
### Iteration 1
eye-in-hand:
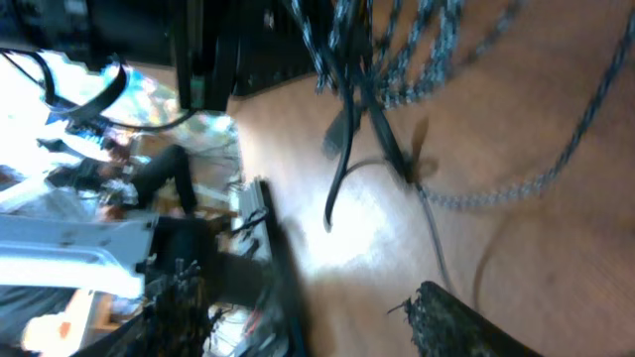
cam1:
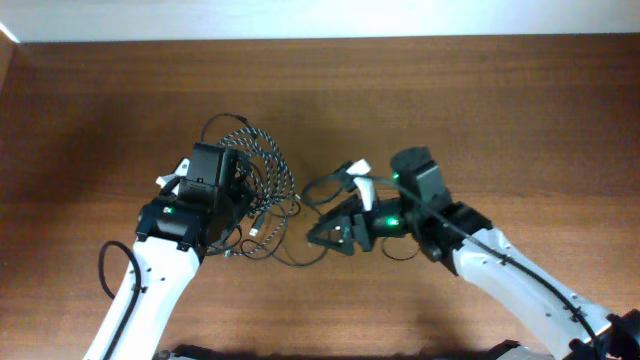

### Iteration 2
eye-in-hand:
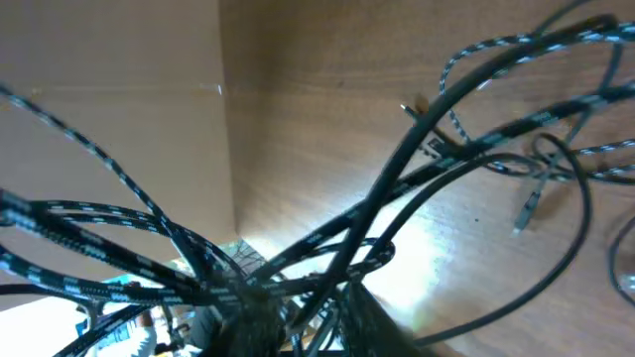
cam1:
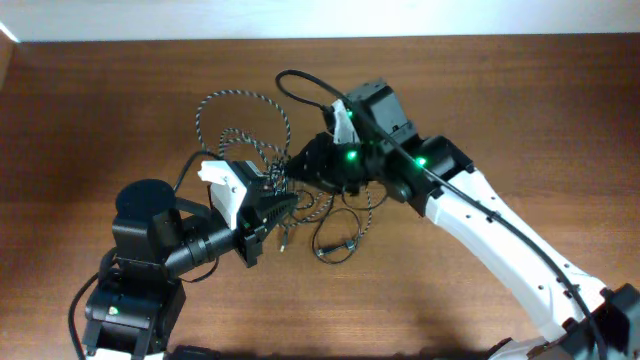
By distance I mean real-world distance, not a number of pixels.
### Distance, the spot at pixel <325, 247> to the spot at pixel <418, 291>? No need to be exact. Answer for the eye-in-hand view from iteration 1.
0.13m.

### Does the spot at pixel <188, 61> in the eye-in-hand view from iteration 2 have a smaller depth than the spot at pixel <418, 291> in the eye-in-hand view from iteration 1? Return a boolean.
False

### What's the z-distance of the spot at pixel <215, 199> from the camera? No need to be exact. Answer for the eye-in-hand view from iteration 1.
2.65m.

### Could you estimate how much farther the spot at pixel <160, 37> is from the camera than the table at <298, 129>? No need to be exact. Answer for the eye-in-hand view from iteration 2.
0.12m.

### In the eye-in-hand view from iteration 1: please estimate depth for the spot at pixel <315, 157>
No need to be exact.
0.47m.

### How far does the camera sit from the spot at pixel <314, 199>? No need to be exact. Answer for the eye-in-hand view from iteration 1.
0.43m.

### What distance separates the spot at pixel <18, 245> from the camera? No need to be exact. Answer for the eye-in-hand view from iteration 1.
0.27m.

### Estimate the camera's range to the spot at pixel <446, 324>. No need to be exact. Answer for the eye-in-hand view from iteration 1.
0.07m.

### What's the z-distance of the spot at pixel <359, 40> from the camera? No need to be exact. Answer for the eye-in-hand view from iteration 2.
0.40m.

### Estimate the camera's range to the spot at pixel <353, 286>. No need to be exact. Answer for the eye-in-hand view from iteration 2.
0.09m.

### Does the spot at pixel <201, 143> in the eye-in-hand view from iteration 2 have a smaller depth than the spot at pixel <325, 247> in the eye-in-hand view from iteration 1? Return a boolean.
False

